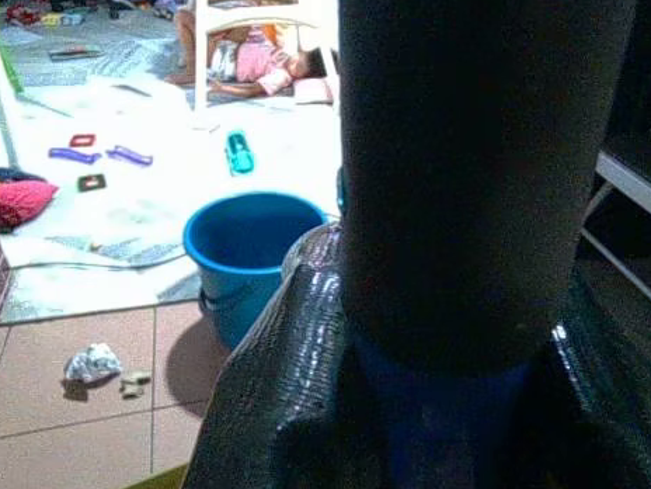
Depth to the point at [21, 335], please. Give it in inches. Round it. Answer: 46 in
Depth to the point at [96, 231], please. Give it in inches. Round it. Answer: 57 in
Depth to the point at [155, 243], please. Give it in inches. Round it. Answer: 56 in
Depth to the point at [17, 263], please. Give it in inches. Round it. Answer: 53 in
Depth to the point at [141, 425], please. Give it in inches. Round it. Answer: 40 in
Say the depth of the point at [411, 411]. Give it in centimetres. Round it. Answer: 6 cm
